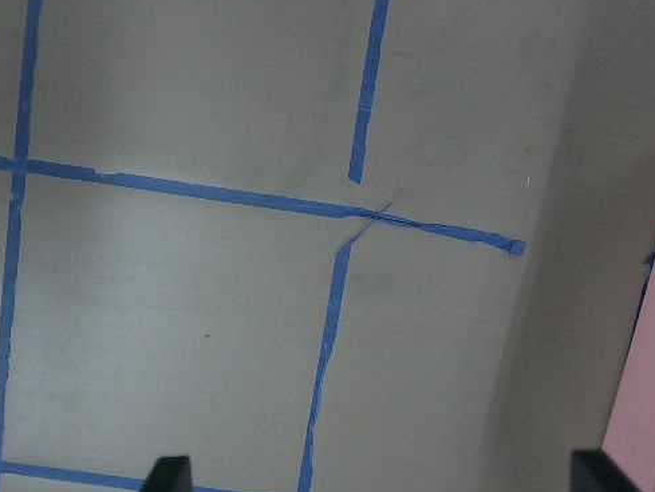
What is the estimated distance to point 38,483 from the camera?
486 millimetres

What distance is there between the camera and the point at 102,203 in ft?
1.496

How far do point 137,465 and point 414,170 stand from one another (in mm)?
312

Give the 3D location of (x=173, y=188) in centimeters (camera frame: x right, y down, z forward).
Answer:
(-11.3, -4.2, 45.5)

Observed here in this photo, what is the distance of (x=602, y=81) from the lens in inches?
17.72

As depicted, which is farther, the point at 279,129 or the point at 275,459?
the point at 275,459

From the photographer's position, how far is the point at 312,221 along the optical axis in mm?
461

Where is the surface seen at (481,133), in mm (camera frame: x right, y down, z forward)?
(113, -82, 454)

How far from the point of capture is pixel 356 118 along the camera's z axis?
17.73 inches

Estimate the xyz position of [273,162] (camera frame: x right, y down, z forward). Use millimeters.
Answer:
(-39, -61, 454)

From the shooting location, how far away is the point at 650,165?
460 millimetres

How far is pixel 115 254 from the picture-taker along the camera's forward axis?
461 millimetres

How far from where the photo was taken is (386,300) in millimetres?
470

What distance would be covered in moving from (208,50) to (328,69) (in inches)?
3.41

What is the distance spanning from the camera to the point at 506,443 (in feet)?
1.604

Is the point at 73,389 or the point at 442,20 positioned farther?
the point at 73,389

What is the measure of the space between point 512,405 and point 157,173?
0.323 m

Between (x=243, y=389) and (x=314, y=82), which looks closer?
(x=314, y=82)

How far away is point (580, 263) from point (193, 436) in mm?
325

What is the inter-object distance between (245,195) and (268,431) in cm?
18.3

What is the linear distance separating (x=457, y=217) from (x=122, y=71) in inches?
10.41
